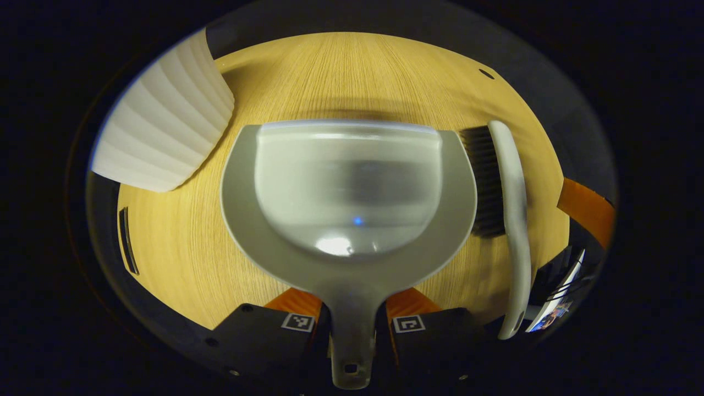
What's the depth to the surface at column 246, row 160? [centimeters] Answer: ~13.5 centimeters
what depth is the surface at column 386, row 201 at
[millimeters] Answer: ~150 millimeters
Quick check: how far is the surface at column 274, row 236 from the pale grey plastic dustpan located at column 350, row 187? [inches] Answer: ~3.2 inches
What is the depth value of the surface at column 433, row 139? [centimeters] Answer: ~15.1 centimeters
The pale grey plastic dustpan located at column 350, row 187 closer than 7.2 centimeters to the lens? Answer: no
